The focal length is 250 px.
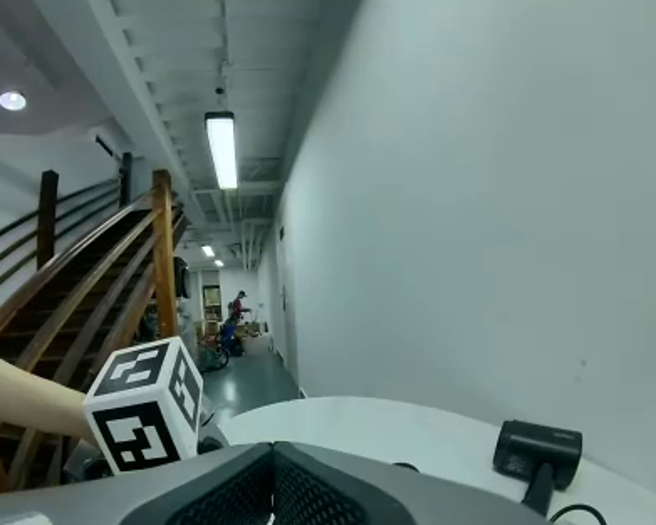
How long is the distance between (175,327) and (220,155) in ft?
5.317

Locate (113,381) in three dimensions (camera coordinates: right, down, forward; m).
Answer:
(-0.146, 0.077, 0.120)

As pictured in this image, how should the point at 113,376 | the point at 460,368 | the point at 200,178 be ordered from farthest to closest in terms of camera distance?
the point at 200,178 > the point at 460,368 > the point at 113,376

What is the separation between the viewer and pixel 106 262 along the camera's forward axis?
1046mm

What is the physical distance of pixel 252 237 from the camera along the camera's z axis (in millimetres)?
4207

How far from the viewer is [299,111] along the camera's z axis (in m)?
1.968

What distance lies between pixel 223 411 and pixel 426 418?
223.7cm

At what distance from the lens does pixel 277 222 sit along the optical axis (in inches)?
132.46

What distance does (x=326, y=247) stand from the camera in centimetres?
154.8

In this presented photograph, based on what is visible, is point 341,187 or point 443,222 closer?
point 443,222

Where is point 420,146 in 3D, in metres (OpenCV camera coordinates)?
(0.260, -0.324, 0.705)

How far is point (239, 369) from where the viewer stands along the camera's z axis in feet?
10.832

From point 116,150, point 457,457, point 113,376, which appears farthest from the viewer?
point 116,150

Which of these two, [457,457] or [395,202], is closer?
[457,457]

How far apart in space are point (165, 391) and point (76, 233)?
379.7 cm

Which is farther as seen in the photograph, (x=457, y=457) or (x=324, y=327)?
(x=324, y=327)

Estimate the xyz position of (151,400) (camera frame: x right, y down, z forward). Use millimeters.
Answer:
(-105, 81, 113)

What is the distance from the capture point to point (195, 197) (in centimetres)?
307.6

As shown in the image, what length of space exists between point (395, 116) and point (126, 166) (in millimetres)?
5231

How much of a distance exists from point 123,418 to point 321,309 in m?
1.565

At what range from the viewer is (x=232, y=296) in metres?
4.523

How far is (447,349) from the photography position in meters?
0.604

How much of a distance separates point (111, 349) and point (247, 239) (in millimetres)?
3254
